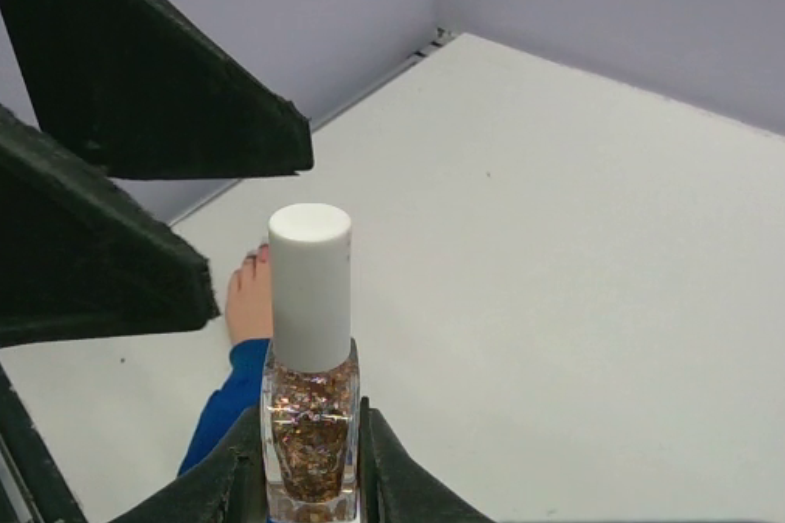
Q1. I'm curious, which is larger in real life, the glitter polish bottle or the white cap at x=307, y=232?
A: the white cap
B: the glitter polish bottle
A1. B: the glitter polish bottle

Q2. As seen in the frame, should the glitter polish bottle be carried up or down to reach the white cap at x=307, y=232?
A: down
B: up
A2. B: up

